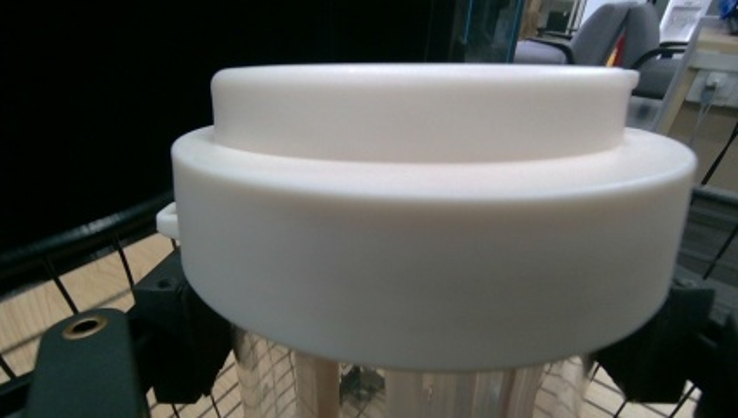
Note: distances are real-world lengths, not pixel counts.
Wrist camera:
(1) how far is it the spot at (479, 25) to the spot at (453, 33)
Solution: Approximately 0.251 meters.
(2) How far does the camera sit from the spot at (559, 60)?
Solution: Depth: 2.804 meters.
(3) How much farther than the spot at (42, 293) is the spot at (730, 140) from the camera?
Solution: Estimated 0.744 meters.
